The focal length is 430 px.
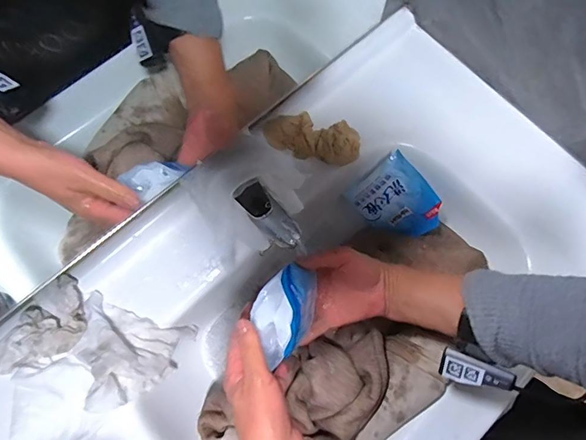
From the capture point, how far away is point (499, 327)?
0.399 m

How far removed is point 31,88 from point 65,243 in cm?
20.9

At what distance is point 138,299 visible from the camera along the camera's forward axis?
545 millimetres

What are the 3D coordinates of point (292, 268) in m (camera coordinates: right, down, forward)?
(0.000, 0.052, 0.460)

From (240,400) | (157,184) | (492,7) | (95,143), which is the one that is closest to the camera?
(240,400)

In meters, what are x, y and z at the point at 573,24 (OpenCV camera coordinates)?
(0.317, -0.221, 0.483)

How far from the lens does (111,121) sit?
615mm

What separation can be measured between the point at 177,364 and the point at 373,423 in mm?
267

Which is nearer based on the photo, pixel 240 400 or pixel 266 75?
pixel 240 400

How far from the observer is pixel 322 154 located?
58.7 cm

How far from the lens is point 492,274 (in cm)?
43.2

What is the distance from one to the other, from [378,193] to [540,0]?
0.297 metres

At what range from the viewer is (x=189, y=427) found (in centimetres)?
54.6

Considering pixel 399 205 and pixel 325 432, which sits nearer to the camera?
pixel 325 432

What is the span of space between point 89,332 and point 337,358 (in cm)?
29.4

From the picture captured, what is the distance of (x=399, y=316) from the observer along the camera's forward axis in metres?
0.486

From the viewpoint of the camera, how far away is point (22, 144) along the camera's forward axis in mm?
424

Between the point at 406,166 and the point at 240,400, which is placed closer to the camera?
the point at 240,400

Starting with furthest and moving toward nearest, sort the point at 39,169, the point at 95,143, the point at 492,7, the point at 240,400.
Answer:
the point at 95,143
the point at 492,7
the point at 39,169
the point at 240,400

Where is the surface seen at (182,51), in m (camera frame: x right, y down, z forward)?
(-0.131, -0.201, 0.522)

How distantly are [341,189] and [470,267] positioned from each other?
8.27 inches

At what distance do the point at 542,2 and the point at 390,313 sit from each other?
39.6cm

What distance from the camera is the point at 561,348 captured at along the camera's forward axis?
1.206ft
